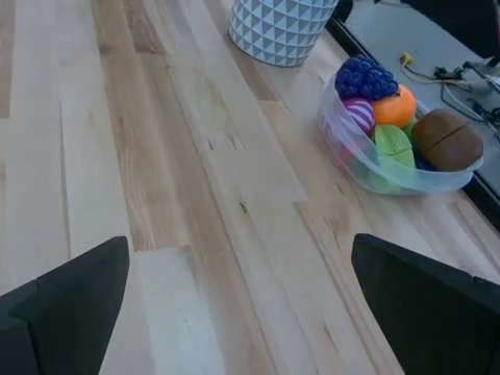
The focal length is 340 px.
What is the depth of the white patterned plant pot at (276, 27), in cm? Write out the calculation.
True size ~ 12.1 cm
Opposite edges: (229, 33), (319, 33)
Size in the image = 319 - 229 = 90 px
Depth = focal length * true size / size in the image = 340 * 12.1 / 90 = 45.7 cm
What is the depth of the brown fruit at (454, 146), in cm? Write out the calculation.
True size ~ 6.5 cm
Opposite edges: (424, 116), (472, 164)
Size in the image = sqrt((472 - 424)**2 + (164 - 116)**2) = 68 px
Depth = focal length * true size / size in the image = 340 * 6.5 / 68 = 32.5 cm
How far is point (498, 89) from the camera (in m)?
2.733
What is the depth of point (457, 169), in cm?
33.4
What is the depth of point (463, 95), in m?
2.744
